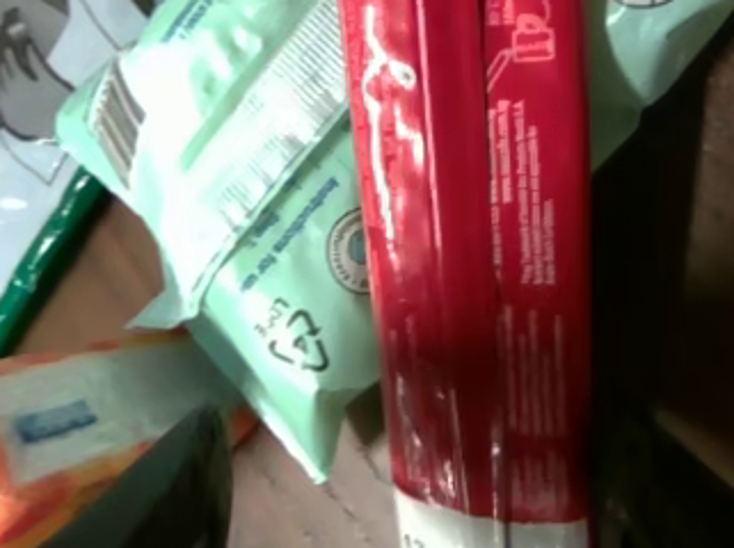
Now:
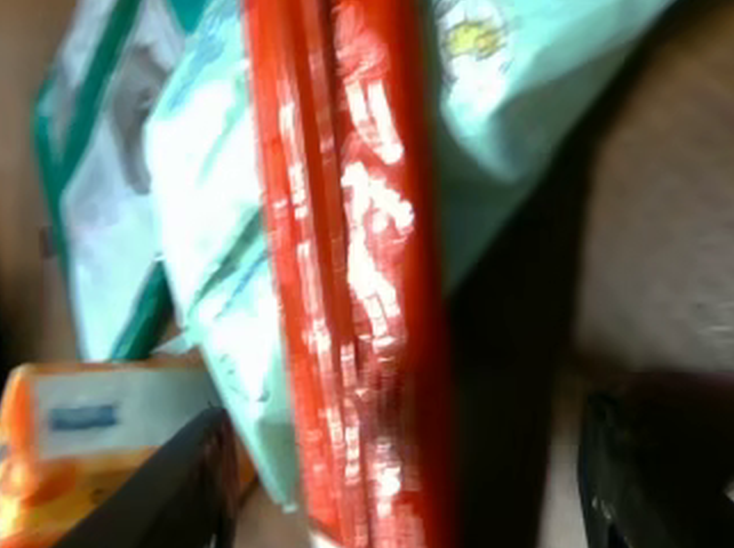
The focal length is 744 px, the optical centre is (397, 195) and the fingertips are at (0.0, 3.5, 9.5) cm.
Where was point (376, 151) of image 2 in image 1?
[533, 71]
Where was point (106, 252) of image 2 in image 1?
out of view
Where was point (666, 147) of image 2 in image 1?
out of view
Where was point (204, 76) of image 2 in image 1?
out of view
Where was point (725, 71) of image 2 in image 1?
out of view
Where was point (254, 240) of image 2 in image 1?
[303, 186]
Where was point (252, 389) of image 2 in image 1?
[302, 356]
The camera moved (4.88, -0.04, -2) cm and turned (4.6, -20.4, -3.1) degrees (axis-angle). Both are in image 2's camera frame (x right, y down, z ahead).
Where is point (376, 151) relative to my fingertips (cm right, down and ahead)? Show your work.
Match in image 1: (533, 71)
Lens distortion: small
With the camera's turn undone = (533, 71) rotated by (-4.6, 20.4, 3.1) degrees = (843, 135)
Parallax in x = 843 - 376 = 467 px
Pixels from centre = 843 - 397 = 446 px
Depth = (focal length * move right - pixels from centre * move ahead) / parallax = (744 * 4.88 - 446 * (-2)) / 467 = (3630.72 - (-892)) / 467 = 4522.72 / 467 = 9.7 cm
Right of the camera = (x - centre x) * depth / focal length = (376 - 397) * 9.7 / 744 = -0.3 cm
Down from the camera = (y - centre y) * depth / focal length = (151 - 195) * 9.7 / 744 = -0.6 cm
Offset = (right, down, depth) - fingertips = (-0.3, -0.6, 9.7) - (0.0, 3.5, 9.5) = (-0.3, -4.1, 0.2) cm
If I closed now, would that point be between the fingertips? no
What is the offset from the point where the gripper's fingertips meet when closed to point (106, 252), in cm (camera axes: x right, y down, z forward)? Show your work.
Match in image 1: out of view, so can't triangulate
Depth by eye ~ 22.0 cm
Right of the camera = (x - centre x) * depth / focal length = (106 - 397) * 22.0 / 744 = -8.6 cm
Down from the camera = (y - centre y) * depth / focal length = (252 - 195) * 22.0 / 744 = 1.7 cm
Offset = (right, down, depth) - fingertips = (-8.6, 1.7, 22.0) - (0.0, 3.5, 9.5) = (-8.6, -1.8, 12.5) cm
If I closed now, would that point be between the fingertips? no
